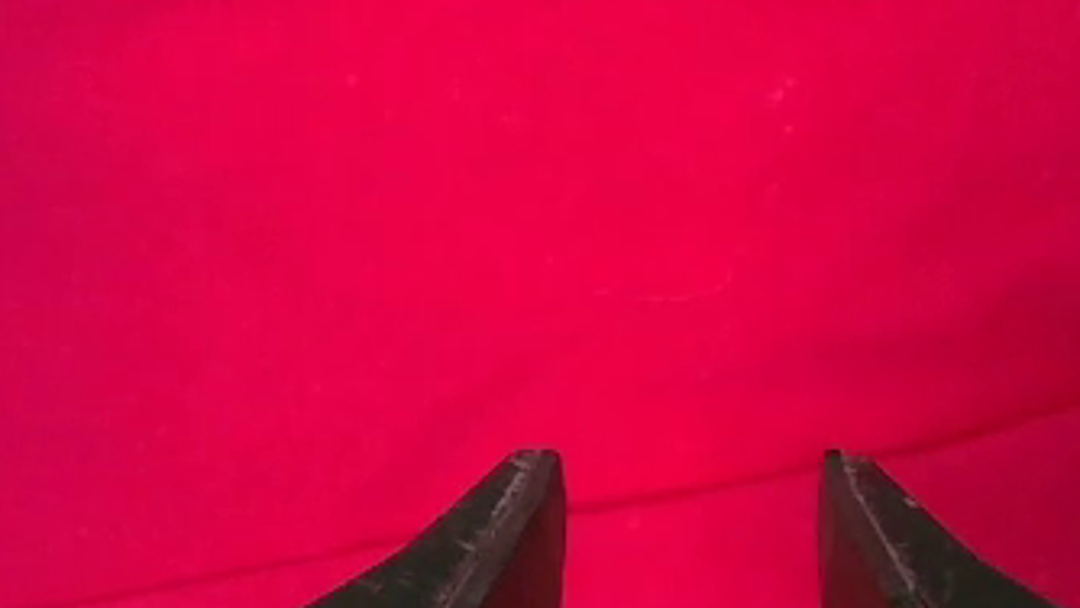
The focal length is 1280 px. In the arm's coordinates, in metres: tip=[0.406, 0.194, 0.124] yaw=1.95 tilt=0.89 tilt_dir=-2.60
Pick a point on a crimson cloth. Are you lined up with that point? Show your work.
Crimson cloth: pixel (137, 228)
Going straight down, the gripper lands at: (806, 413)
Error right in the picture ≈ -0.153 m
Error up in the picture ≈ 0.042 m
Picture right, in the arm's axes = (cos(yaw), sin(yaw)) = (cos(1.95), sin(1.95)) = (-0.370, 0.929)
Picture up, in the arm's axes = (-sin(yaw), cos(yaw)) = (-0.929, -0.370)
Move = error right × picture right + error up × picture up = -0.153 × (-0.370, 0.929) + 0.042 × (-0.929, -0.370) = (0.018, -0.158) m
Goal = tip + move = (0.406, 0.194) + (0.018, -0.158) = (0.424, 0.036) m
Distance to move = √(0.018² + (-0.158)²) = 0.159 m
Lined up (within 0.02 m)? 0.159 ≥ 0.02, so no
